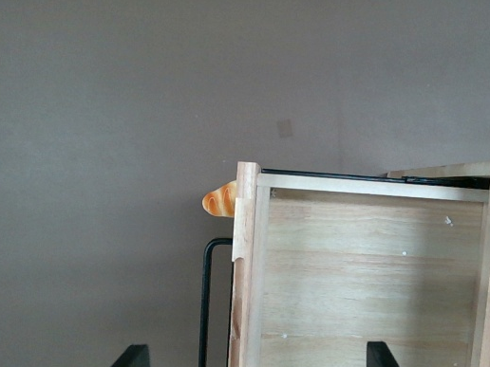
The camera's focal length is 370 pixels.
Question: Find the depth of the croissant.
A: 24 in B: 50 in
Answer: A

